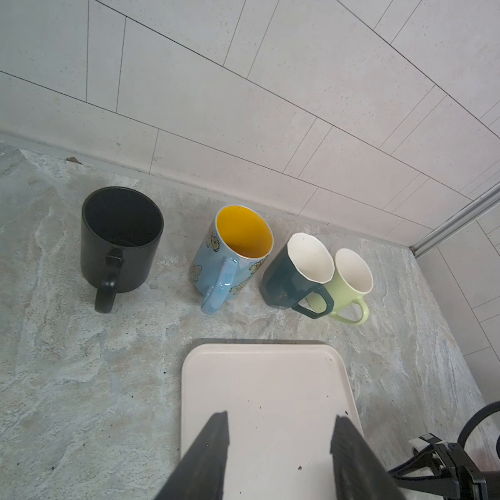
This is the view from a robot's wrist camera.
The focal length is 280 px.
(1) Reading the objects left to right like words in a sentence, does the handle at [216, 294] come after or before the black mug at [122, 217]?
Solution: after
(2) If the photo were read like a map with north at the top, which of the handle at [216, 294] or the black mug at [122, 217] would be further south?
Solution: the handle
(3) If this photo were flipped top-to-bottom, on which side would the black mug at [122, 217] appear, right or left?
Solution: left
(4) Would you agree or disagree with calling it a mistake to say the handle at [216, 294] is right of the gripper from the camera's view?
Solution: agree
